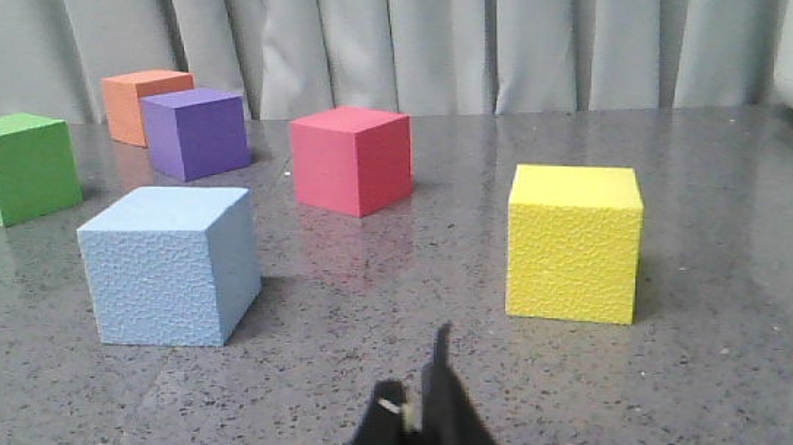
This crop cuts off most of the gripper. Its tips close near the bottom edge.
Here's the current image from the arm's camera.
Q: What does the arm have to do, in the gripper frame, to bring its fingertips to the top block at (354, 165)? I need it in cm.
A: 4.0 to the left, then 5.3 down, then 36.4 forward
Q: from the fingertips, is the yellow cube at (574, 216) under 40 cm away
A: yep
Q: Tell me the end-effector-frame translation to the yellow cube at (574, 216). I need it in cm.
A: 7.2 to the right, then 3.6 down, then 21.2 forward
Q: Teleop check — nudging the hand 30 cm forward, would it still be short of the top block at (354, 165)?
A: yep
